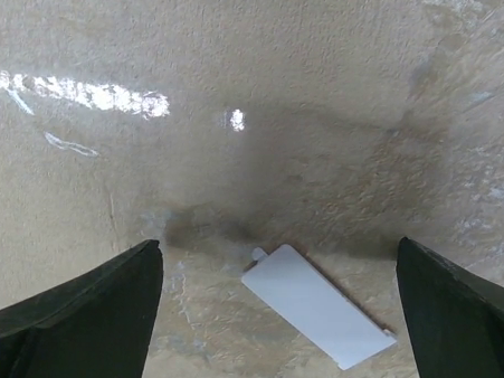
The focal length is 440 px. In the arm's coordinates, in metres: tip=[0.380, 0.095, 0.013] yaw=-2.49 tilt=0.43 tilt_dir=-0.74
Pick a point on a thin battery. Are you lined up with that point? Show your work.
Thin battery: at (282, 279)
Where the gripper would land: (279, 243)
Gap right in the picture ≈ 0.001 m
Gap up in the picture ≈ -0.015 m
Picture right, in the arm's axes = (cos(yaw), sin(yaw)) = (cos(-2.49), sin(-2.49)) = (-0.795, -0.606)
Picture up, in the arm's axes = (-sin(yaw), cos(yaw)) = (0.606, -0.795)
Move = gap right × picture right + gap up × picture up = 0.001 × (-0.795, -0.606) + (-0.015) × (0.606, -0.795) = (-0.010, 0.011) m
Target = tip + move = (0.380, 0.095) + (-0.010, 0.011) = (0.370, 0.106) m
Length of the move = √((-0.010)² + 0.011²) = 0.015 m
Lined up (within 0.02 m)? 0.015 < 0.02, so yes
